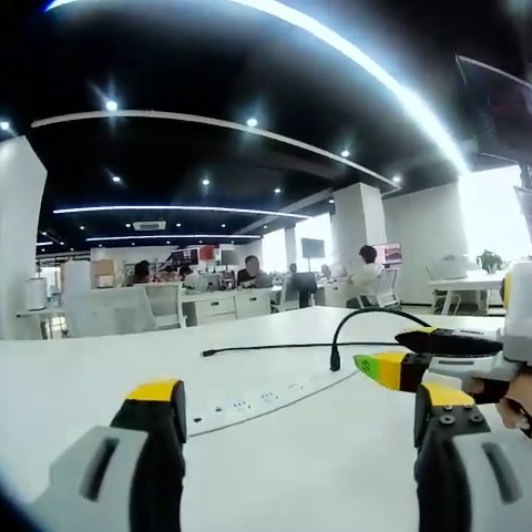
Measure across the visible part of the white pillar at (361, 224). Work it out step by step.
Actual size ≈ 105.8 cm
Edges: (333, 228), (384, 222)
Size in the image = √((384 - 333)² + (228 - 222)²) = 51 px
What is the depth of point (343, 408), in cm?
25.0
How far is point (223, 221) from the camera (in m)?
5.963
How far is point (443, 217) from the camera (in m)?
4.279
